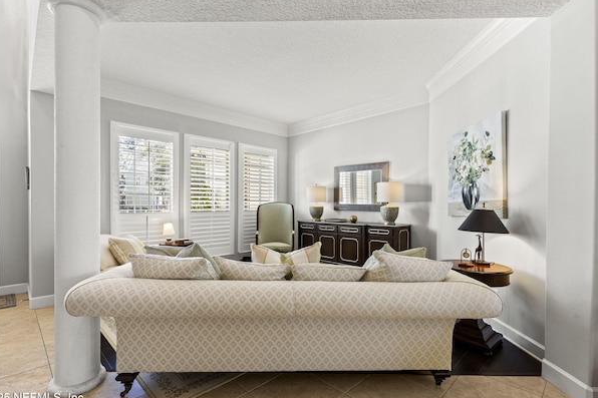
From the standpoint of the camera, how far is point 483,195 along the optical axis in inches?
121

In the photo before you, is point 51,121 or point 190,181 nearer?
point 51,121

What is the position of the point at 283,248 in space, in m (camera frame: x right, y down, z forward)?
(-0.28, 0.88, 5.25)

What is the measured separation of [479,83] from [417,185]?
5.65 feet

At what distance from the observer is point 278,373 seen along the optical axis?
2193 mm

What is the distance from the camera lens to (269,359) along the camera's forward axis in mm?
1926

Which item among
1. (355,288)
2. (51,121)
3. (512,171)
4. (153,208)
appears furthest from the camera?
(153,208)

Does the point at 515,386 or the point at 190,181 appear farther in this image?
the point at 190,181

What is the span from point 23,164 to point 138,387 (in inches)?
154

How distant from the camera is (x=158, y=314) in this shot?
1720mm

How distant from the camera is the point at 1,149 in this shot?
154 inches

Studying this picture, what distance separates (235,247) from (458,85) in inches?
172

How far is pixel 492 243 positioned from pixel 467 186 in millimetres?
667

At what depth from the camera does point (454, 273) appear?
2.14 meters

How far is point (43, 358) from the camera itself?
236cm

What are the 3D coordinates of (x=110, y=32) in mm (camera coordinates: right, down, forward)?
(-1878, -1660, 2933)

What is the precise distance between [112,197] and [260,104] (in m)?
2.73

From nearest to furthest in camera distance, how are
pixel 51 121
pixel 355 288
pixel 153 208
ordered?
pixel 355 288, pixel 51 121, pixel 153 208

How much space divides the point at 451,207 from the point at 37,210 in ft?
16.6

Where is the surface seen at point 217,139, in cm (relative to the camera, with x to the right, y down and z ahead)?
(-148, -107, 533)

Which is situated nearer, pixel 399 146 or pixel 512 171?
pixel 512 171

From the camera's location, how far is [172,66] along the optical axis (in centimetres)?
370

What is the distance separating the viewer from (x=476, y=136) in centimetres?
323
